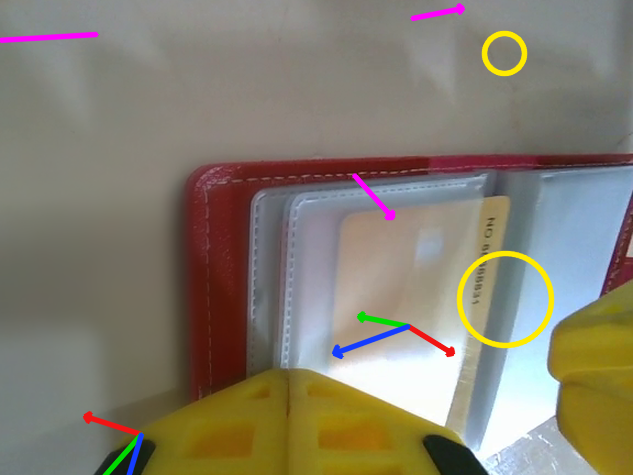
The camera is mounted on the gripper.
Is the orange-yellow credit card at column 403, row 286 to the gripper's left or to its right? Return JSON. {"value": "right"}
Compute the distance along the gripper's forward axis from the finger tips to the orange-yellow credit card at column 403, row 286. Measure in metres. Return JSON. {"value_m": 0.02}
